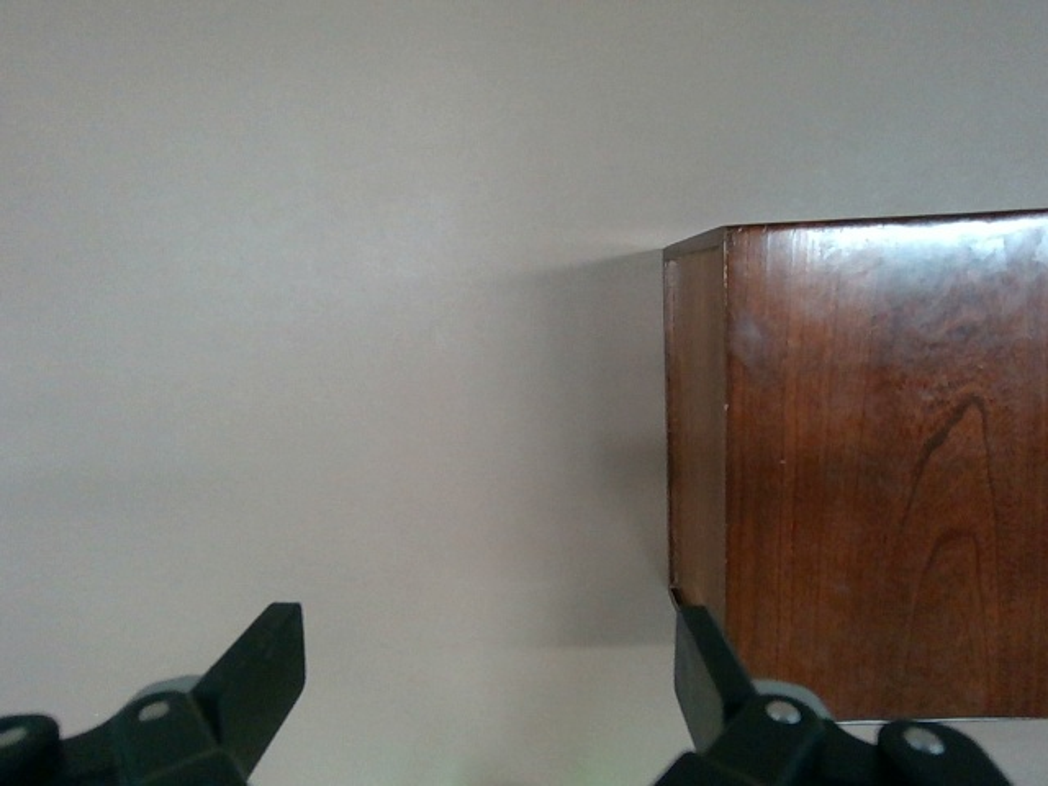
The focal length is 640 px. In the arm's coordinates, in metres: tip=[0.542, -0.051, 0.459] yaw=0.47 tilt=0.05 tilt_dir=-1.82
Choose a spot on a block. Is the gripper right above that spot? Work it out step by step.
Block: at (857, 364)
Going straight down, the gripper lands at: (535, 403)
Gap right in the picture: about 0.209 m
Gap up in the picture: about 0.050 m
Picture right, in the arm's axes = (cos(yaw), sin(yaw)) = (cos(0.47), sin(0.47)) = (0.892, 0.453)
Picture up, in the arm's axes = (-sin(yaw), cos(yaw)) = (-0.453, 0.892)
Move = gap right * picture right + gap up * picture up = 0.209 * (0.892, 0.453) + 0.050 * (-0.453, 0.892) = (0.164, 0.139) m
Target = tip + move = (0.542, -0.051) + (0.164, 0.139) = (0.706, 0.088) m
Distance to move = sqrt(0.164^2 + 0.139^2) = 0.215 m
Lined up (within 0.02 m)? 0.215 >= 0.02, so no
